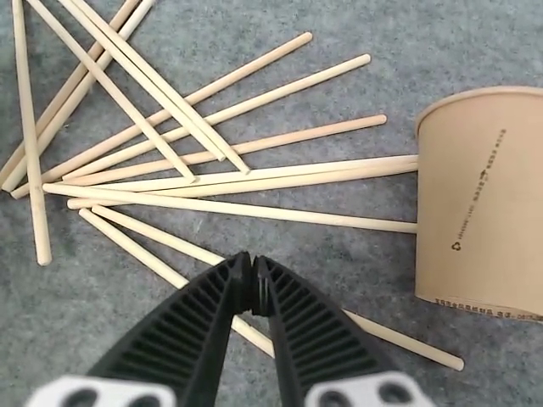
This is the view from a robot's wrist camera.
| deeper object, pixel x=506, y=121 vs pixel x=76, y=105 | Pixel x=76, y=105 |
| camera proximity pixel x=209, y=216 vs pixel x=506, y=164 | Pixel x=506, y=164 |
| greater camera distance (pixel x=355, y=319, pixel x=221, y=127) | Pixel x=221, y=127 |
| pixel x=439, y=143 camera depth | 16.6 cm |
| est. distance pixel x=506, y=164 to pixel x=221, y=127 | 13.8 cm |
